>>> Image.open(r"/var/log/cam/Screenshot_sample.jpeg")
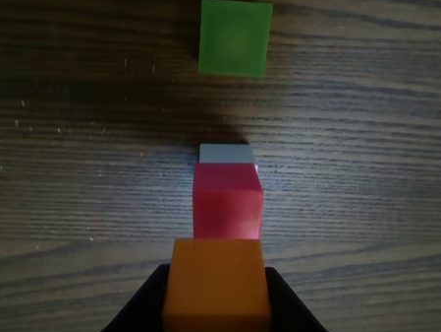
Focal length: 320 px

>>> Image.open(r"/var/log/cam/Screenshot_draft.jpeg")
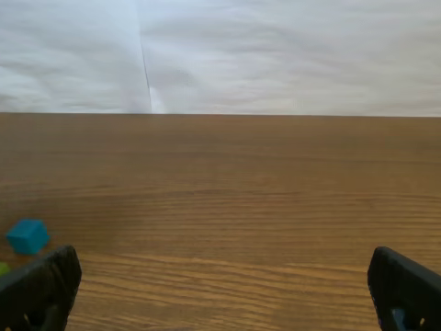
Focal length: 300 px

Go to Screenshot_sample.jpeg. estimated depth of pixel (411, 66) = 0.151 metres.
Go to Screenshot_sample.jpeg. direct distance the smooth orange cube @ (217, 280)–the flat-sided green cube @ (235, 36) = 0.086 metres.
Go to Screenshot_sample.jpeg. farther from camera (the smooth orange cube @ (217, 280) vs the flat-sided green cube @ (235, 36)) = The flat-sided green cube.
